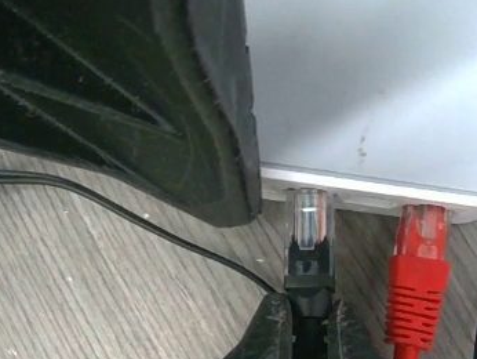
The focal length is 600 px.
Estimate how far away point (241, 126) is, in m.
0.094
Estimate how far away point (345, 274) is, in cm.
16.1
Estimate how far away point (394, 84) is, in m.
0.138
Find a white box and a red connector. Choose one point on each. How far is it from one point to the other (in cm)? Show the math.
White box: pixel (392, 6), depth ≈ 14.0 cm
Red connector: pixel (421, 269), depth ≈ 14.1 cm
Offset across the image ≈ 6.2 cm
Depth offset = 14.1 - 14.0 = 0.1 cm
Distance = √(offset across the image² + depth offset²) = √(6.2² + 0.1²) = 6.2 cm
